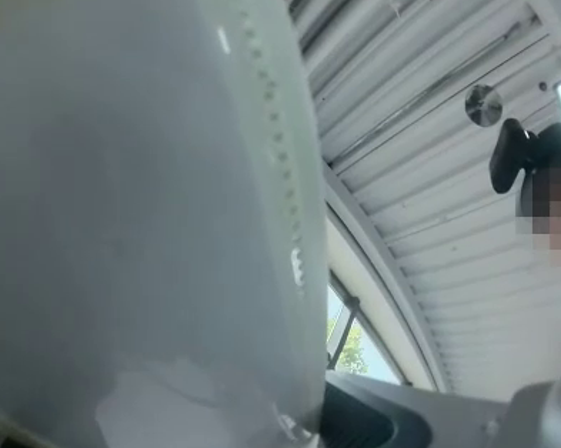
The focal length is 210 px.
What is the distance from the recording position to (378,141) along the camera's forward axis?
4.920ft

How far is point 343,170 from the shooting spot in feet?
5.651

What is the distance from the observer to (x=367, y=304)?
75.50 inches

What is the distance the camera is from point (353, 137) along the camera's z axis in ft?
5.130

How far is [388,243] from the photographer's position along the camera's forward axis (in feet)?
6.161

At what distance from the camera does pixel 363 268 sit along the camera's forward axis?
5.670 feet

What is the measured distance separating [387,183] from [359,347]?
1560 millimetres

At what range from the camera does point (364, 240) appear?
67.06 inches

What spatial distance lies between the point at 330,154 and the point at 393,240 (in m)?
0.876

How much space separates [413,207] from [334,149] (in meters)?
0.733

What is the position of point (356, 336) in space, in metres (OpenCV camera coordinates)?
(0.809, 1.077, 2.023)

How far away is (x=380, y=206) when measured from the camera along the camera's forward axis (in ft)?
5.793

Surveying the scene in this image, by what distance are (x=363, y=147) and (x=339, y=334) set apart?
4.794 ft

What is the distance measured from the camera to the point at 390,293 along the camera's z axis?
1865mm

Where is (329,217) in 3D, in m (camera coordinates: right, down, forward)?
(0.356, -0.050, 1.647)

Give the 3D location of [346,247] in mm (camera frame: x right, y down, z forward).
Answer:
(505, 170, 1691)
